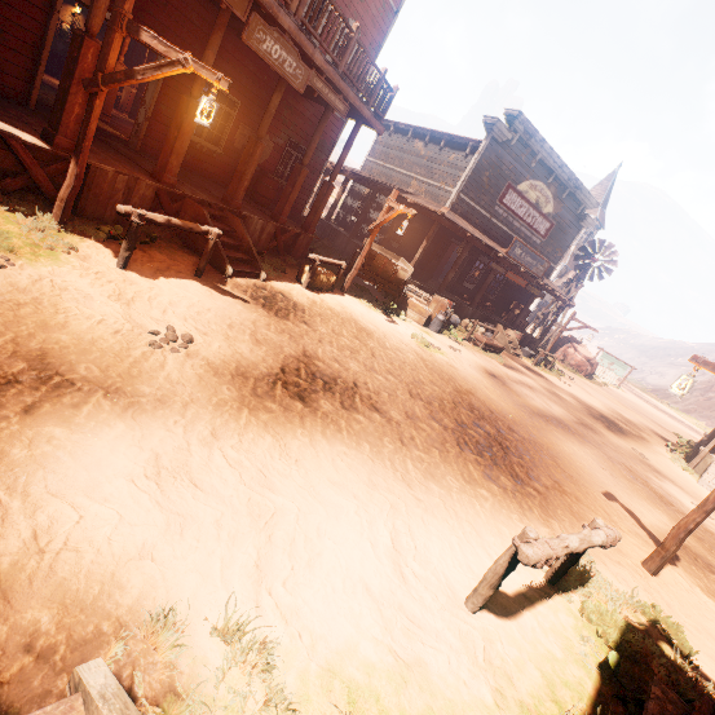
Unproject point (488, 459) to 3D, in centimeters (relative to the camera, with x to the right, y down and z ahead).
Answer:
(216, 168, 690)

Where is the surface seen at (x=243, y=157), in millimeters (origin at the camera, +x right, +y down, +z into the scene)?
(-2688, -4746, 9621)

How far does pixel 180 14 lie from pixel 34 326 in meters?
9.11

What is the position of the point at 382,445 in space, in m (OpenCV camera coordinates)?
(0.32, 1.15, 5.48)

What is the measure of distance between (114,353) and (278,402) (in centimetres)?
184

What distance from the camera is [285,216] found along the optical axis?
1182 centimetres

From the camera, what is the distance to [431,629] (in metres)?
3.30

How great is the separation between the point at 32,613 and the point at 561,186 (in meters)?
24.3

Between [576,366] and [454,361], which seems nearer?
[454,361]

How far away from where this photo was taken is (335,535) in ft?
11.9

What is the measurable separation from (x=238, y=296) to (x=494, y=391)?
7430 mm

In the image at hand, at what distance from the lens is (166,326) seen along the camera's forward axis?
5333 millimetres

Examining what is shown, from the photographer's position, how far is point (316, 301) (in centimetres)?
1025

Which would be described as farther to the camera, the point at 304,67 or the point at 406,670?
the point at 304,67

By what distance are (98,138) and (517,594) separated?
1119cm

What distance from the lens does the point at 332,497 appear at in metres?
4.04

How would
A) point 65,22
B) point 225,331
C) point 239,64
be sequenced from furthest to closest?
point 65,22 → point 239,64 → point 225,331

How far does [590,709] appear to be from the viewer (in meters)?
3.39

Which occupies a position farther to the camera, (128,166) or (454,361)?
(454,361)

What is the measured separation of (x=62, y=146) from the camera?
634 centimetres

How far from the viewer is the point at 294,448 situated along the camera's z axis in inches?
174

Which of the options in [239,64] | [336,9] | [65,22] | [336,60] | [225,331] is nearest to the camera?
[225,331]

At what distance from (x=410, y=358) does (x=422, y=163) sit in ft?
44.9
